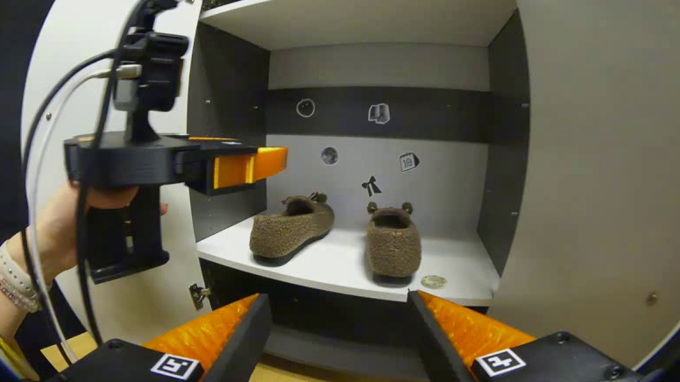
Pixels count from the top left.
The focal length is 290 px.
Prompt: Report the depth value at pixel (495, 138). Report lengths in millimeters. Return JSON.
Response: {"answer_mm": 446}

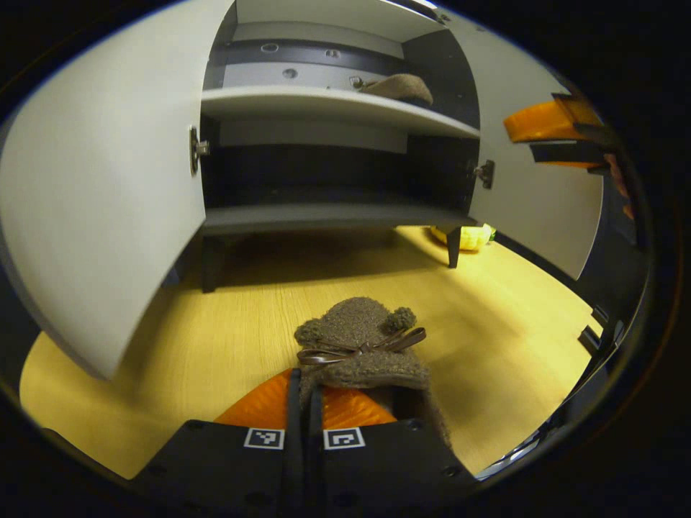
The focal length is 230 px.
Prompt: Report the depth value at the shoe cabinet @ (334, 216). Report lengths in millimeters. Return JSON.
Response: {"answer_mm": 297}

